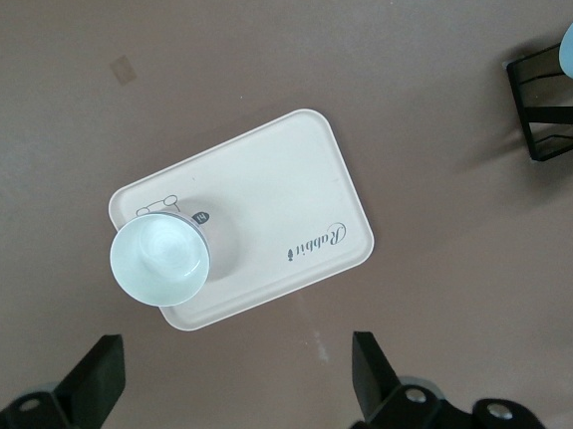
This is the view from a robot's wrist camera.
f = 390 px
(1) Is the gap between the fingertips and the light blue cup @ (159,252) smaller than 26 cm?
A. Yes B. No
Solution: B
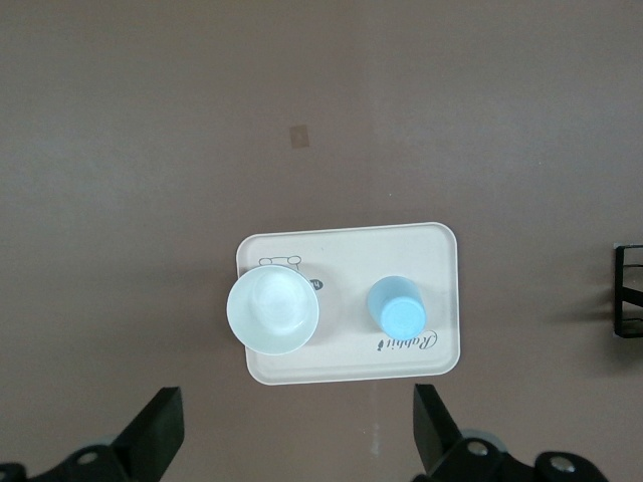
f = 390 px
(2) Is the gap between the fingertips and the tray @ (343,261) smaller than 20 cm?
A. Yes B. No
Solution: B
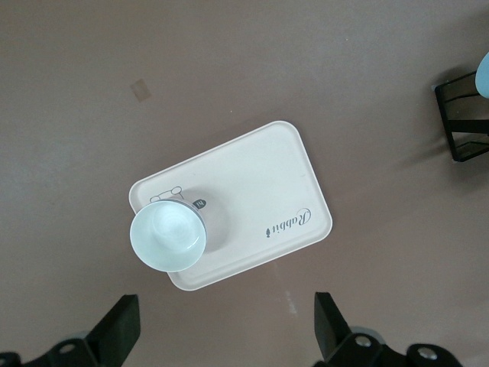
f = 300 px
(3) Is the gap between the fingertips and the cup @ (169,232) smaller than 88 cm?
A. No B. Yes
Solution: B
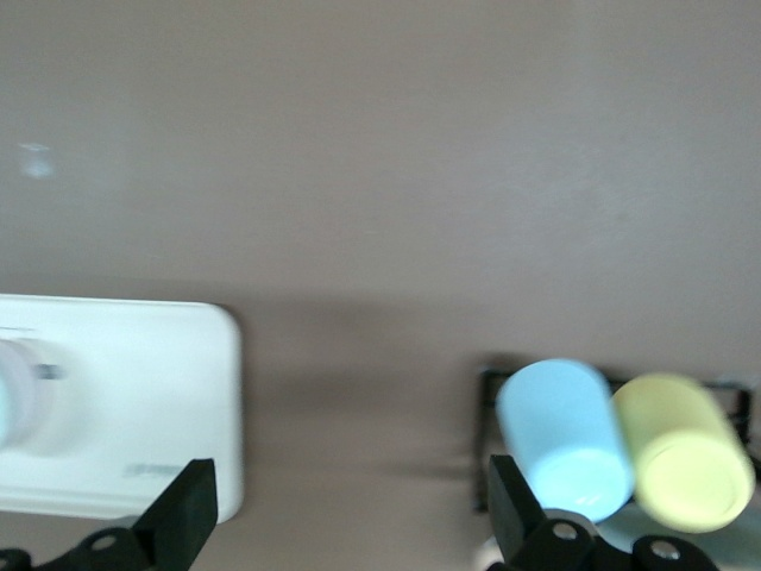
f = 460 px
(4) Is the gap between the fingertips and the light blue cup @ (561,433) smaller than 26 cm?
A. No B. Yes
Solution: B
